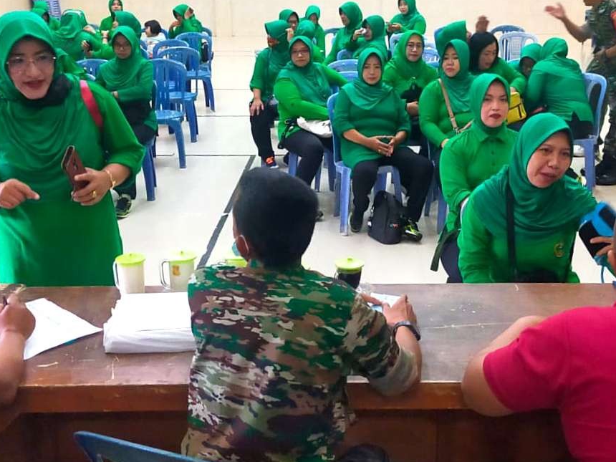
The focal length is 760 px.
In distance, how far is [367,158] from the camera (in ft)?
15.1

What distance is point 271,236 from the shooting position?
1343 mm

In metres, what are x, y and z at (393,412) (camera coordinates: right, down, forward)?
(0.23, 0.48, 1.99)

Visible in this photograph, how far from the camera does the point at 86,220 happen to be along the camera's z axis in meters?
2.50

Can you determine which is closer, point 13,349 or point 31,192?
point 13,349

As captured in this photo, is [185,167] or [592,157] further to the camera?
[185,167]

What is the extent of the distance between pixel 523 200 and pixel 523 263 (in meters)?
0.23

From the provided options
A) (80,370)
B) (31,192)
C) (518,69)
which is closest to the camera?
(80,370)

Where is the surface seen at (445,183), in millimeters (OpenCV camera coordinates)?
(634, -221, 3439)

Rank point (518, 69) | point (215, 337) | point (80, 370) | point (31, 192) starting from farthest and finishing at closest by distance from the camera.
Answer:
point (518, 69) → point (31, 192) → point (80, 370) → point (215, 337)

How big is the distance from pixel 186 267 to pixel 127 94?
3.91 m

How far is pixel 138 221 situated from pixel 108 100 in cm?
264

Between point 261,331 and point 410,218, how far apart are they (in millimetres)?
3415

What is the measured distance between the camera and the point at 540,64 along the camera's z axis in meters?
5.01

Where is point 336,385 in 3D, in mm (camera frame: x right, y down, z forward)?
(54, 290, 1420)

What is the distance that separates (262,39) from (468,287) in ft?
43.8

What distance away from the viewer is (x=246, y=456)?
138 centimetres

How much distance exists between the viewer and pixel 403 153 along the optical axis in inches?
185

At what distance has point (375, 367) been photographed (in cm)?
143

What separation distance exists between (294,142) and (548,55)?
1960 millimetres

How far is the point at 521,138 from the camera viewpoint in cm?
247

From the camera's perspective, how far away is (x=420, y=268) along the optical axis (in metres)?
4.13

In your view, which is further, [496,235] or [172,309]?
[496,235]
